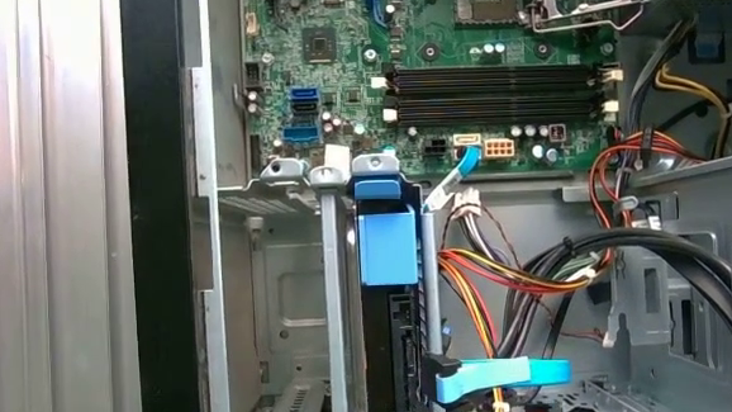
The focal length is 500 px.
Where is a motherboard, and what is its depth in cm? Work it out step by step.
Position in the image: (393, 43)
Edges: (245, 56), (614, 56)
Apparent span = 614 - 245 = 369 px
Physical span ~ 24.7 cm
Depth = focal length * physical span / apparent span = 500 * 24.7 / 369 = 33.5 cm
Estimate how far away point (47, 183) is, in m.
0.334
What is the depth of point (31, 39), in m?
0.332
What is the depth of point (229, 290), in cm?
28.0
